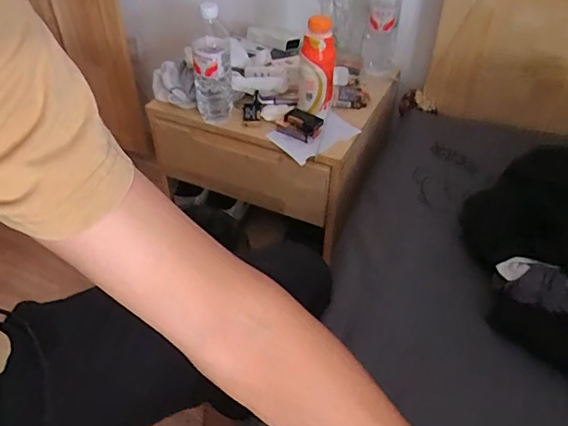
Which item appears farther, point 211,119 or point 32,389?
point 211,119

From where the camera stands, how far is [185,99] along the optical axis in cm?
99.2

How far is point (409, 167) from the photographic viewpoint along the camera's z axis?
0.919 meters

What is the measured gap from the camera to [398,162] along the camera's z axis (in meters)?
0.951

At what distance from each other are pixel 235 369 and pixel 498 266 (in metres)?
0.485

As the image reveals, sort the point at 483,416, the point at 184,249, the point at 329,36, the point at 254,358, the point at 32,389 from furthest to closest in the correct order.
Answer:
the point at 329,36
the point at 483,416
the point at 32,389
the point at 254,358
the point at 184,249

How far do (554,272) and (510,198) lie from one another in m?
0.155

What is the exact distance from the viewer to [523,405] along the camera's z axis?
2.107 feet

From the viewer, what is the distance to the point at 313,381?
342 millimetres

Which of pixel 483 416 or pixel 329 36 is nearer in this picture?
pixel 483 416

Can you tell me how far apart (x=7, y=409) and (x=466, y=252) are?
67.6 cm

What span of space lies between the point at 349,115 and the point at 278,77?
0.174 m

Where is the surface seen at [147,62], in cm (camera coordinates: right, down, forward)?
(-44.5, -49.1, 152.3)

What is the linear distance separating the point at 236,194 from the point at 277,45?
46.9cm

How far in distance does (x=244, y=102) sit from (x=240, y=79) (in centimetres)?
5.8

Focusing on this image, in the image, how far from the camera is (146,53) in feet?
4.976

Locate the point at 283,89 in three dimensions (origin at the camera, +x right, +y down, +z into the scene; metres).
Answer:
(-0.001, -0.264, 1.015)

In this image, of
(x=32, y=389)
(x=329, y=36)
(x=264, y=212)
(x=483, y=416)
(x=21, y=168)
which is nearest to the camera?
(x=21, y=168)

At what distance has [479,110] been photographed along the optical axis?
102.4 cm

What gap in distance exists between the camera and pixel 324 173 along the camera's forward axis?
0.869 metres

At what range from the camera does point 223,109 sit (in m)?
0.949

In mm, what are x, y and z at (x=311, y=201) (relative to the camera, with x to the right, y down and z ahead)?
(53, -22, 922)

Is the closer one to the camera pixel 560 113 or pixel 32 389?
pixel 32 389
